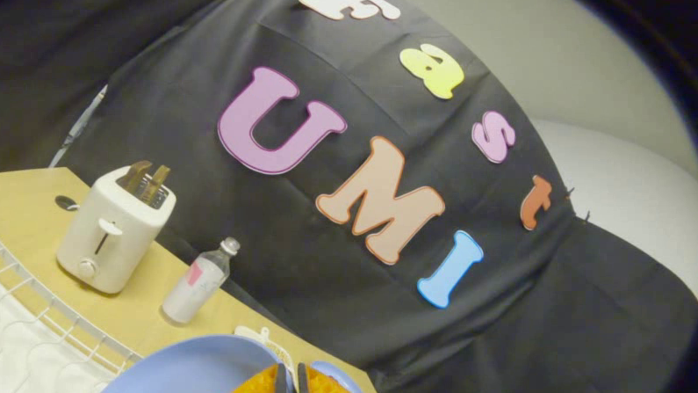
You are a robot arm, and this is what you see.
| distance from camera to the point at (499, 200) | 101.1 centimetres |
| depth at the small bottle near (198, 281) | 38.7 centimetres |
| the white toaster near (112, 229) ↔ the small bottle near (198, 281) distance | 17.1 centimetres |
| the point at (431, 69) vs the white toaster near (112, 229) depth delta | 65.2 centimetres |
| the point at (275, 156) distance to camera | 76.5 centimetres |
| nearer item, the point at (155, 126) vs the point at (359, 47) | the point at (155, 126) |
